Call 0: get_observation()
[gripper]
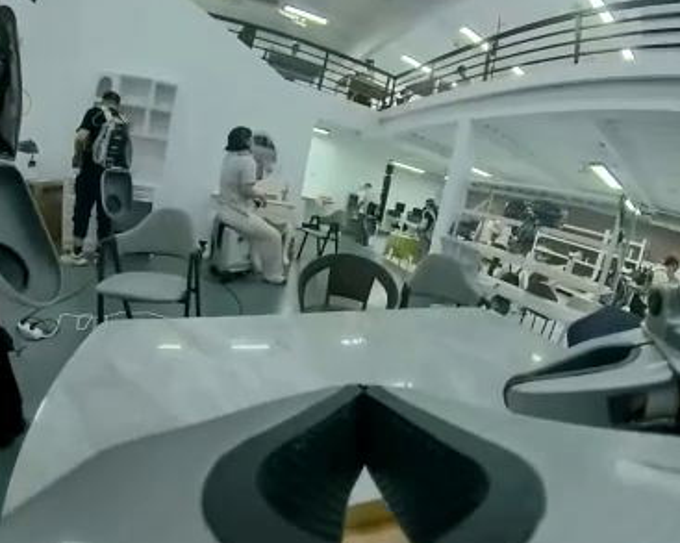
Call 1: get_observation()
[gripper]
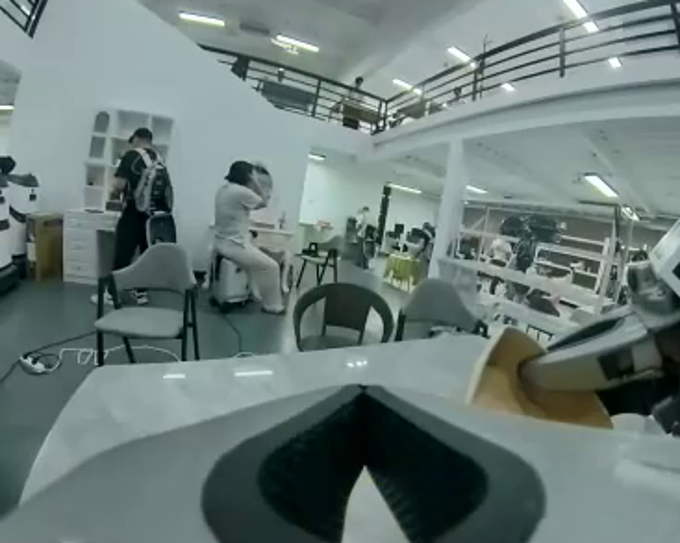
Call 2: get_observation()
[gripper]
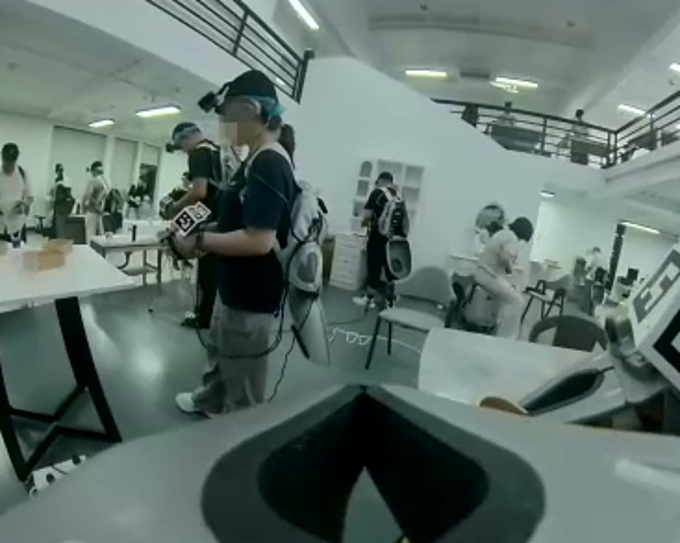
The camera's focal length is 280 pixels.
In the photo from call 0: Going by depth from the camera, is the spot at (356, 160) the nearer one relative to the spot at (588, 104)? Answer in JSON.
{"value": false}
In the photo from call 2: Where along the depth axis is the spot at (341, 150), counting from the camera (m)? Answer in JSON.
{"value_m": 4.00}
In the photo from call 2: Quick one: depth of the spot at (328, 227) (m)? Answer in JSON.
{"value_m": 4.16}
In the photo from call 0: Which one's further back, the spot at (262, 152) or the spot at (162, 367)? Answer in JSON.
{"value": "spot at (262, 152)"}
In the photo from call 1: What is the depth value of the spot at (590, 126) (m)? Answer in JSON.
{"value_m": 1.85}
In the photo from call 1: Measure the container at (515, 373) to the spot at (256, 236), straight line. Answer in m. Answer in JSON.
{"value_m": 3.06}
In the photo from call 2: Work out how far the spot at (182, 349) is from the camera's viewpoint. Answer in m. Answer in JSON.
{"value_m": 1.79}
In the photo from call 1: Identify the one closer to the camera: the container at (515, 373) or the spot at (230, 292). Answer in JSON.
{"value": "container at (515, 373)"}
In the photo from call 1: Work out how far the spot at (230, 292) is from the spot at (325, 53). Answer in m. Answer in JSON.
{"value_m": 7.20}
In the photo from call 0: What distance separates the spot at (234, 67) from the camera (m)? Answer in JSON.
{"value_m": 2.69}
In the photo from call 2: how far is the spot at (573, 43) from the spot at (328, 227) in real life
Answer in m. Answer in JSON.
{"value_m": 6.54}
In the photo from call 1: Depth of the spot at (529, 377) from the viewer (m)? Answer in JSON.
{"value_m": 0.19}
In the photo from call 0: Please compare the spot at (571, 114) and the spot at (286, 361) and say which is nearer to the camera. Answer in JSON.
{"value": "spot at (286, 361)"}
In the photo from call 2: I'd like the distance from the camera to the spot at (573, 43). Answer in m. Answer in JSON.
{"value_m": 3.67}
